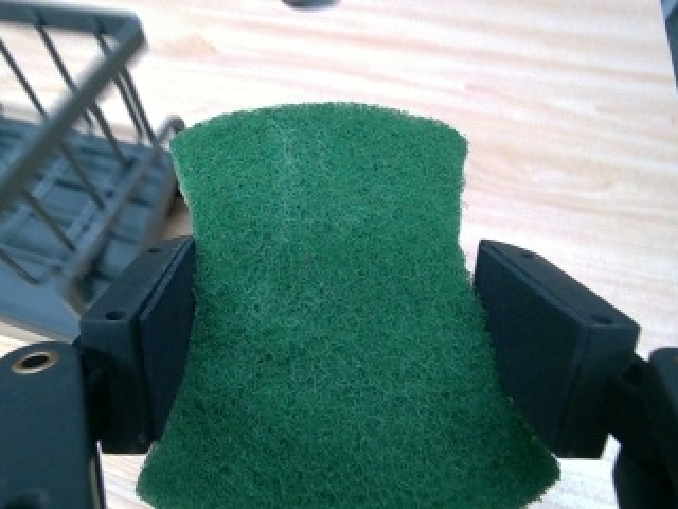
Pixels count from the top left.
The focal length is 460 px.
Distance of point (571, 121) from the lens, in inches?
10.9

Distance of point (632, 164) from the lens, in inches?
10.2

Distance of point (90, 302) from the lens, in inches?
7.2

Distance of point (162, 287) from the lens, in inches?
3.0

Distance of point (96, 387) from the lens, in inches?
2.5

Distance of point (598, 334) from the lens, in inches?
2.7

